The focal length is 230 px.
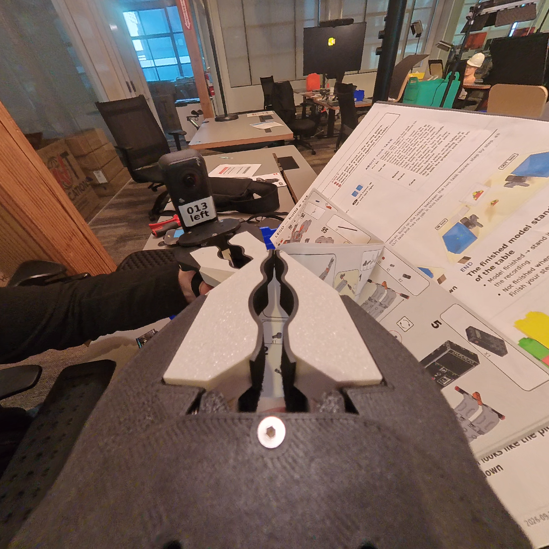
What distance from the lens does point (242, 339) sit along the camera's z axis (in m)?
0.075

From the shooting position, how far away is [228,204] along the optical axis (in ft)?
3.116

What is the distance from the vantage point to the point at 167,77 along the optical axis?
480.4 centimetres

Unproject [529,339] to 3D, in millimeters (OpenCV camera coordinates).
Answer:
(188, 48, 170)

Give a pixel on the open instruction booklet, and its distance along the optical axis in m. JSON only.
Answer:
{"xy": [463, 350], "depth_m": 0.192}

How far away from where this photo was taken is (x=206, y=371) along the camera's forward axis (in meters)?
0.066

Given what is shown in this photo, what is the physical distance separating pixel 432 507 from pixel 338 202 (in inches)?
14.03

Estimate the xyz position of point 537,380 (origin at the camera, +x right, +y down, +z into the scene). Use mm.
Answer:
(182, 73, 160)

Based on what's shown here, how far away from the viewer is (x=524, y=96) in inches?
49.20

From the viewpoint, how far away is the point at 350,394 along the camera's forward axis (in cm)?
6.1

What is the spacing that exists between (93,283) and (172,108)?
20.231ft

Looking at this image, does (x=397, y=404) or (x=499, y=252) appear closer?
(x=397, y=404)

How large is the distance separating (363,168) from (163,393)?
37.2 centimetres

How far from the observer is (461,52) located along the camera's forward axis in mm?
1445

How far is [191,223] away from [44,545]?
0.879 ft

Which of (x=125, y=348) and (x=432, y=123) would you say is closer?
(x=432, y=123)

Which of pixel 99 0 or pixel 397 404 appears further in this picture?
pixel 99 0

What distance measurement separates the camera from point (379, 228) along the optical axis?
0.951 ft

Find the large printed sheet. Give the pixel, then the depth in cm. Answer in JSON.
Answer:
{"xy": [445, 166], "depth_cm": 25.4}
